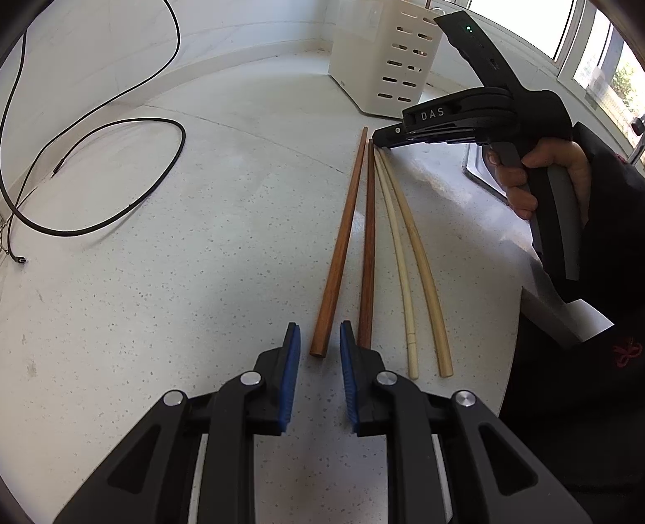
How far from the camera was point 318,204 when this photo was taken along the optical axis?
0.612 ft

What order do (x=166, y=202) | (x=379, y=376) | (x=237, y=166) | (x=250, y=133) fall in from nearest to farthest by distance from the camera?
(x=379, y=376), (x=166, y=202), (x=237, y=166), (x=250, y=133)

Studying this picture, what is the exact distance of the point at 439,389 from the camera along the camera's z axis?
123 millimetres

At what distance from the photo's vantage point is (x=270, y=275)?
0.149m

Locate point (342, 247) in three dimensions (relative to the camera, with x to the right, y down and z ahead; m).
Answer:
(0.013, -0.009, 0.166)

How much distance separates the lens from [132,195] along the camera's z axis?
0.171 meters

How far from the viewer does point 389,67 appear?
0.228 meters

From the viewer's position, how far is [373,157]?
232mm

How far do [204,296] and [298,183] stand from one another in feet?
0.374

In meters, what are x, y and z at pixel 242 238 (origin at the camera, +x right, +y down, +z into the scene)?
(-0.052, -0.016, 0.161)

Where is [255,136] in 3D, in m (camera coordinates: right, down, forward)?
(-0.068, -0.128, 0.230)

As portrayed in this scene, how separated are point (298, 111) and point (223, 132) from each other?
99 mm

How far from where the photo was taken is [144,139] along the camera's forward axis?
0.718ft

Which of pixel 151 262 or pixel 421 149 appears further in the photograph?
pixel 421 149

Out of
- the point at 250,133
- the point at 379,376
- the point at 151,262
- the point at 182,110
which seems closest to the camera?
the point at 379,376

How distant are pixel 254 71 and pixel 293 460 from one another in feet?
1.809

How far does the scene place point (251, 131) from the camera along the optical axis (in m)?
0.235

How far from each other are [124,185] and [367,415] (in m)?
0.257

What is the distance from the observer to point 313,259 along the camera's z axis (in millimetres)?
159

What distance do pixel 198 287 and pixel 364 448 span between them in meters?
0.129

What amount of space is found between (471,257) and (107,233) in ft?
0.966

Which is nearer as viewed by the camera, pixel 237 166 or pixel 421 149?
pixel 237 166

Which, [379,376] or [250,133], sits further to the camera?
[250,133]
